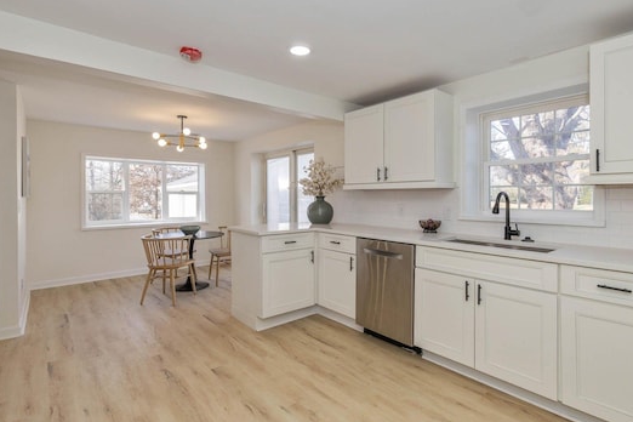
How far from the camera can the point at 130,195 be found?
5.58 meters

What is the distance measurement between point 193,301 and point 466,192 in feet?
11.1

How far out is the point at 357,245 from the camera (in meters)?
3.14

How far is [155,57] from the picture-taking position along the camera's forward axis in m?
2.43

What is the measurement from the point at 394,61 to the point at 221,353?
2787 millimetres

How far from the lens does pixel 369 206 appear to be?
390 cm

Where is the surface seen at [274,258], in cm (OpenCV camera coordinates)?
(-41, 46, 328)

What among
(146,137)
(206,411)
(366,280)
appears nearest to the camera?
(206,411)

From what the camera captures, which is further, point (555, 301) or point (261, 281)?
point (261, 281)

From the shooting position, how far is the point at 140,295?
14.6 feet

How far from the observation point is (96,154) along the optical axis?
5.11m

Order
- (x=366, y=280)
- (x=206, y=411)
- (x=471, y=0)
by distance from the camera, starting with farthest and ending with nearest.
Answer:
(x=366, y=280) → (x=206, y=411) → (x=471, y=0)

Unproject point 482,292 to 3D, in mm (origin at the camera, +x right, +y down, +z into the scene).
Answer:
(1133, 555, 2269)

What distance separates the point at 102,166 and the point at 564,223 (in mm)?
6019

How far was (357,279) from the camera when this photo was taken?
3.15 m

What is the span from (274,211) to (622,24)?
4.88 metres

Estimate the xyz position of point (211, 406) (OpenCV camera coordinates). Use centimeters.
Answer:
(-66, 122, 216)

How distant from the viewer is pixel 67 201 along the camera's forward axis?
4951 millimetres

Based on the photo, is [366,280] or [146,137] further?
[146,137]

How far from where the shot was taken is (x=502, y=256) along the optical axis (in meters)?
2.16

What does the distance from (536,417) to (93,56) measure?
141 inches

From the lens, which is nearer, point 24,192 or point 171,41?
point 171,41

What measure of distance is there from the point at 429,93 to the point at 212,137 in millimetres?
4283
